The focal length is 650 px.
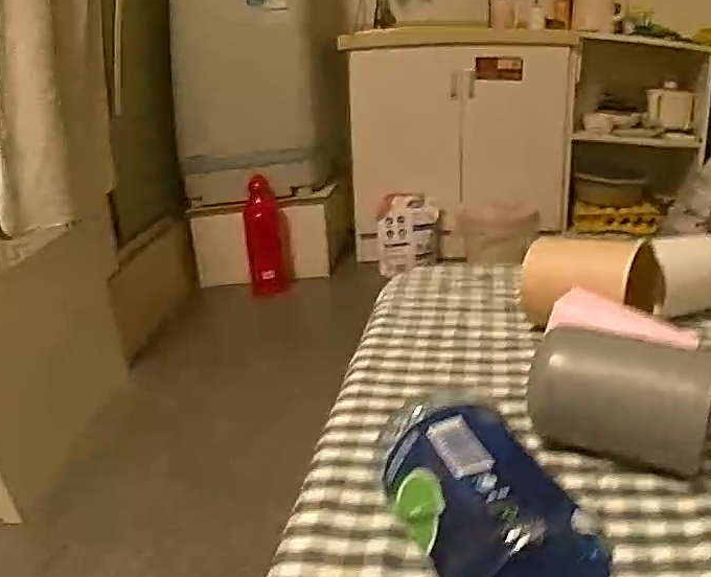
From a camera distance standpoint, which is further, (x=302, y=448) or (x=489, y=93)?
(x=489, y=93)

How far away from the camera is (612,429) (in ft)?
1.033

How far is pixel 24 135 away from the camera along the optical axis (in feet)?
3.908

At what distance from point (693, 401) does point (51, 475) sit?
1.348m

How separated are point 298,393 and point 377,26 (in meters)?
1.482

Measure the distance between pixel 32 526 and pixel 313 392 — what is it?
0.694 metres

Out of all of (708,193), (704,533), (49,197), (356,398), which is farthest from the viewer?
(708,193)

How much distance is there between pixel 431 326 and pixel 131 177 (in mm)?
1575

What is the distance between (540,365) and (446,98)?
1.821 metres

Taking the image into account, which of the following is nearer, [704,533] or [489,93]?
[704,533]

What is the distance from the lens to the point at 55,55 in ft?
4.086

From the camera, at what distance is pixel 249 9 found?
6.199 feet

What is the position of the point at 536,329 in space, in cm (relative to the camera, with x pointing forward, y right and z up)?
(50.5, 14.5, -3.2)

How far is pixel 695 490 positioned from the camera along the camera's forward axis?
0.985 feet

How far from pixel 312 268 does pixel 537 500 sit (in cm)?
196.9

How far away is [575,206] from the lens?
2.163 m

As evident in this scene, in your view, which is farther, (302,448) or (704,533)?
(302,448)

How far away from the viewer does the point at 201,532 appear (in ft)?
3.479

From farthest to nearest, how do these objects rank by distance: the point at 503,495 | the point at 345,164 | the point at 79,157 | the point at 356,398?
the point at 345,164 > the point at 79,157 > the point at 356,398 > the point at 503,495

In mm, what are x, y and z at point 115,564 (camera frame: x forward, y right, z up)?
(1006, -444, -443)

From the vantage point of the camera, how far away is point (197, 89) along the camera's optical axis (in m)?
2.005

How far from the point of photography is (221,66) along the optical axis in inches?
77.47

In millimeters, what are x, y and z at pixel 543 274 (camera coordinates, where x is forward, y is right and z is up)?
(472, 139, 13)
